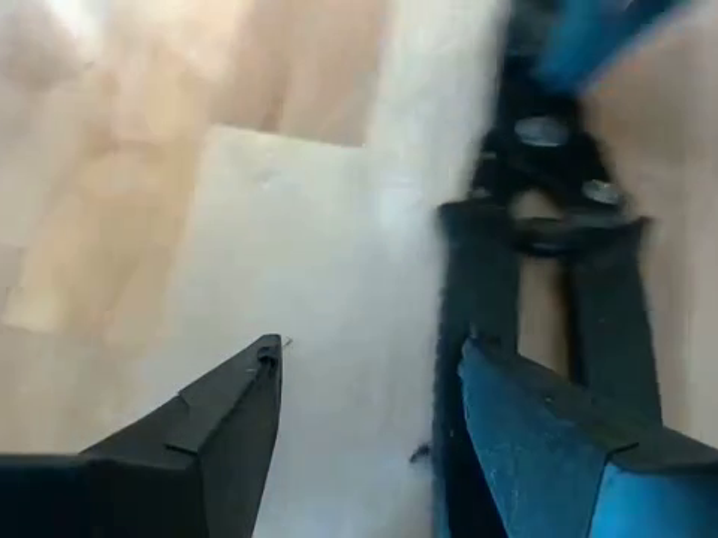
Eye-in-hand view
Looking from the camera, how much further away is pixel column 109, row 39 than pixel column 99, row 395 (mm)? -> 21
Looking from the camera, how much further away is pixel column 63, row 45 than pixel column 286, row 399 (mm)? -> 22
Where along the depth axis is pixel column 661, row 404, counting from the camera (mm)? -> 113
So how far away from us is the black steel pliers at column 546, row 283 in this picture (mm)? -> 119
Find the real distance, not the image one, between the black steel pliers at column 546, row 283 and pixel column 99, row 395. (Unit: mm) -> 110
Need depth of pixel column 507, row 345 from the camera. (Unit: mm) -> 112
